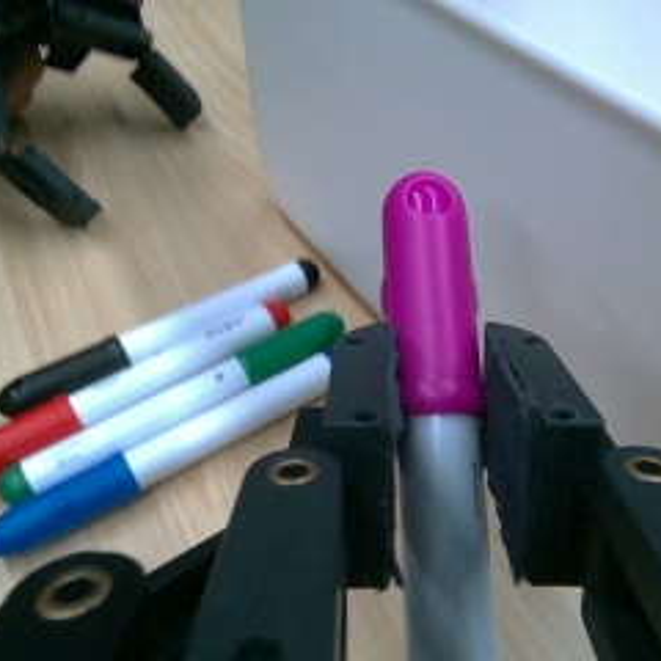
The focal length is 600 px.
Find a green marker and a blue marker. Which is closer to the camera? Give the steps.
Green marker: at (309, 337), depth: about 24.3 cm
Blue marker: at (95, 491), depth: about 19.5 cm
Comparison: 19.5 < 24.3
Answer: blue marker
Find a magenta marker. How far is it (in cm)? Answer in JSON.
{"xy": [425, 287], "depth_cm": 11.2}
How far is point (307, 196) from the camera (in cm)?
25.9
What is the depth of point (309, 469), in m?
0.071
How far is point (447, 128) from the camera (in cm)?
16.0
